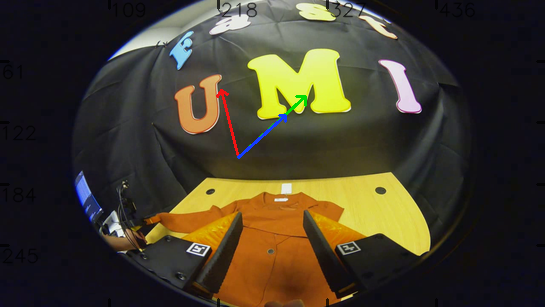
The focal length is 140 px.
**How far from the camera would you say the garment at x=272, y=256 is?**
11.7 inches

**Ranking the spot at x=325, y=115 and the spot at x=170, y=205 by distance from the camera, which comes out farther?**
the spot at x=170, y=205

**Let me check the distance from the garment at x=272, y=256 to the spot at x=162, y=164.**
32.7 inches

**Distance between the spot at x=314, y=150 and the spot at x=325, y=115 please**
6.9 inches

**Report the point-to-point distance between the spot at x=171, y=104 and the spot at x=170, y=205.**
30.8 inches

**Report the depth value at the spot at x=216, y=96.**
20.4 inches

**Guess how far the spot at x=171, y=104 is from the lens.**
21.7 inches

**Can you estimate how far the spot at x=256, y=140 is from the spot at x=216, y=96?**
11.8 inches

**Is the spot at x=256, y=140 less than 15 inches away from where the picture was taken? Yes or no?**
no

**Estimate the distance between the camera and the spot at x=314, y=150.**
21.8 inches

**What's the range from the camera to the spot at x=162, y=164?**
25.6 inches

